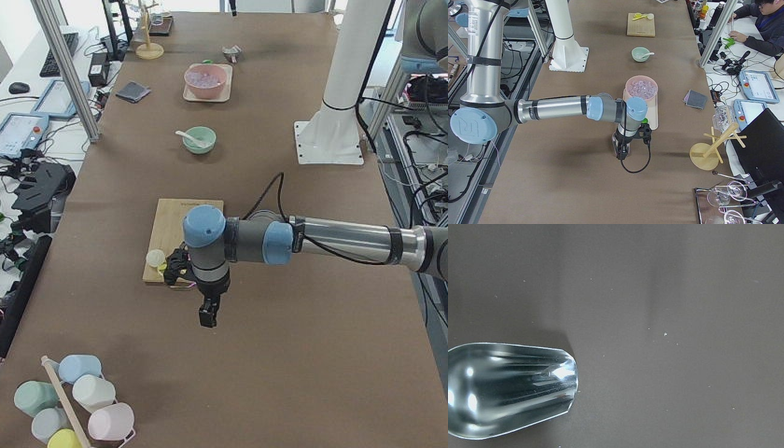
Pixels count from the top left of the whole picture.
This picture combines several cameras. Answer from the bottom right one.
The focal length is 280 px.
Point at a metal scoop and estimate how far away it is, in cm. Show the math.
Position in the image: (499, 391)
Opposite edges: (487, 343), (487, 438)
Apparent size = 438 - 343 = 95 px
True size ≈ 9.8 cm
Distance from the camera = focal length · true size / apparent size = 280 · 9.8 / 95 = 28.9 cm
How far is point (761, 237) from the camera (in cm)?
28.8
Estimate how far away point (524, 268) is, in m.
0.29
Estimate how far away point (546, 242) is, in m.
0.28
